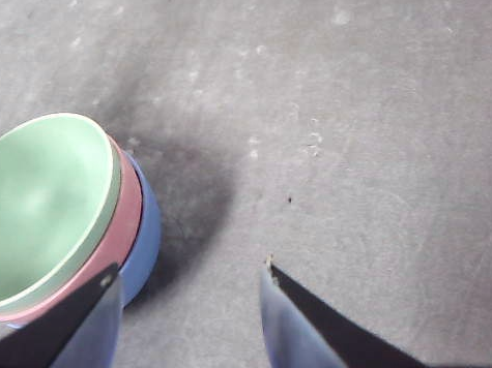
Based on this wrist cam shot, is the blue bowl seen at (136,269) left of where the TCP is now? Answer: Yes
Based on this wrist cam shot, is the green bowl seen at (46,181) left of where the TCP is now? Answer: Yes
Quick check: fingertips to the blue bowl seen at (136,269), along the approach axis, how far? Round it. Answer: 6 inches
how far ahead along the gripper direction is the green bowl seen at (46,181)
Round it. Answer: 10 inches
